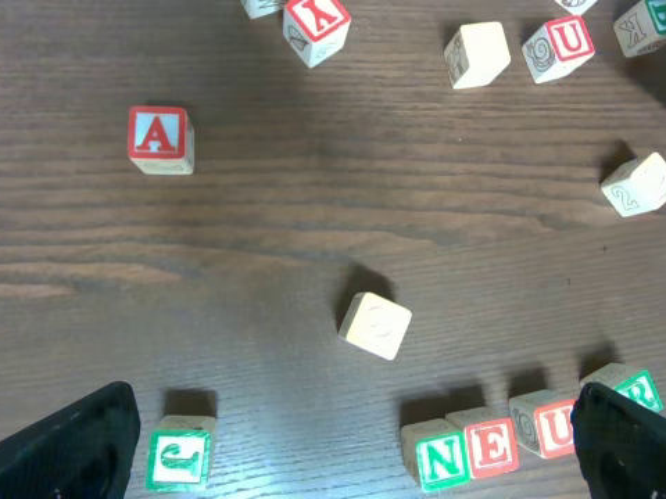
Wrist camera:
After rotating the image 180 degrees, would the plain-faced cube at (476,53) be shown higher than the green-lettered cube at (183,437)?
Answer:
No
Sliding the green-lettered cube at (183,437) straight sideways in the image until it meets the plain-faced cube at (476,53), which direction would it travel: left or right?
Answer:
Right
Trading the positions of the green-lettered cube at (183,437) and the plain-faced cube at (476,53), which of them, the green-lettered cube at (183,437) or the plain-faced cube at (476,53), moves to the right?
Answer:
The green-lettered cube
